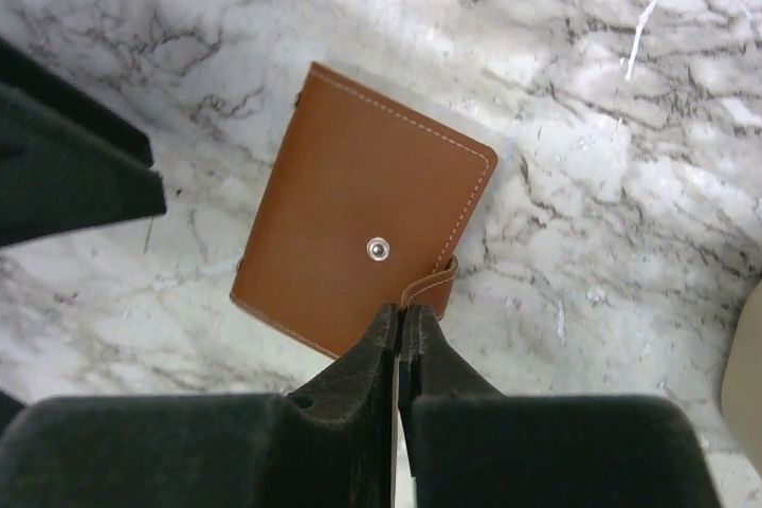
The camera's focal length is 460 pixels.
What's the z-distance of the brown leather card holder at (x=379, y=179) from the camera? Tell me briefly.
Looks like 16.8 cm.
Find the true width of the brown leather card holder at (x=379, y=179). Tell me briefly.
Roughly 7.8 cm.
